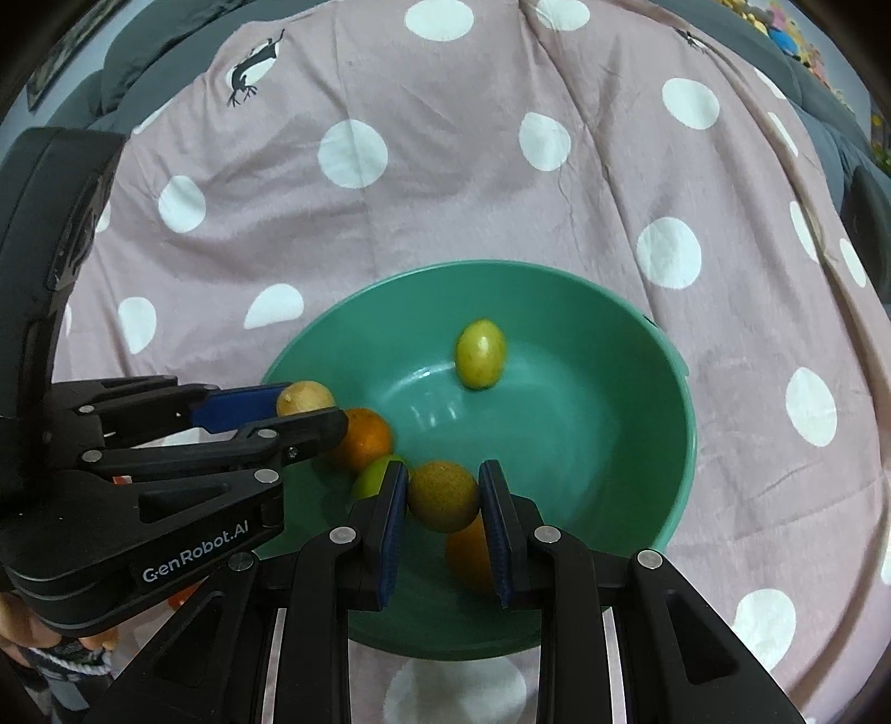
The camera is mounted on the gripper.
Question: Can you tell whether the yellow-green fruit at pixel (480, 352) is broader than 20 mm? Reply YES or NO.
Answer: YES

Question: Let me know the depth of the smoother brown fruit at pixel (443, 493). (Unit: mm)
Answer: 108 mm

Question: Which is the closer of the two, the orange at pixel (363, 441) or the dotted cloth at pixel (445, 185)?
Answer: the orange

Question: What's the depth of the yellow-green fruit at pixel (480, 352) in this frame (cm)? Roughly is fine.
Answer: 21 cm

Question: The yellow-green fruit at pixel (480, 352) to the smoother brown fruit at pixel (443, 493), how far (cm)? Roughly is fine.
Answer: 12 cm

